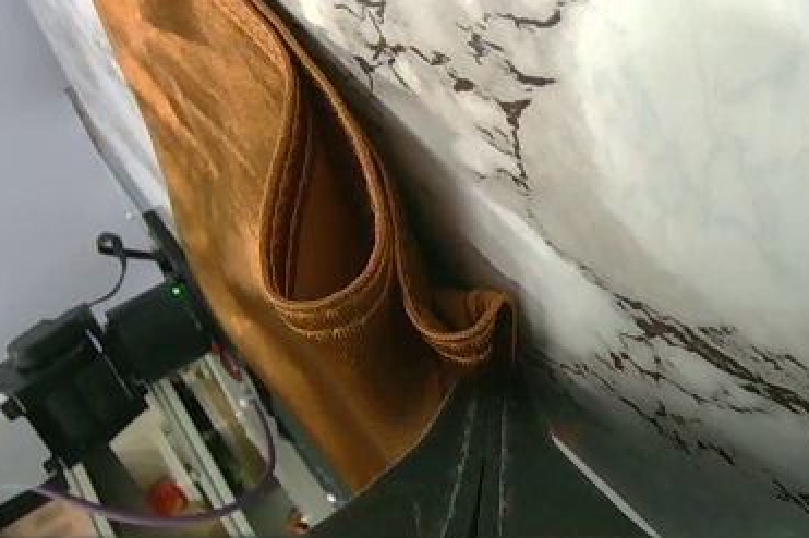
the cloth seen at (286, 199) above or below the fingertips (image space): above
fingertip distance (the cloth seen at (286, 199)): 5.5 cm
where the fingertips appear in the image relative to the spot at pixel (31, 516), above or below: above
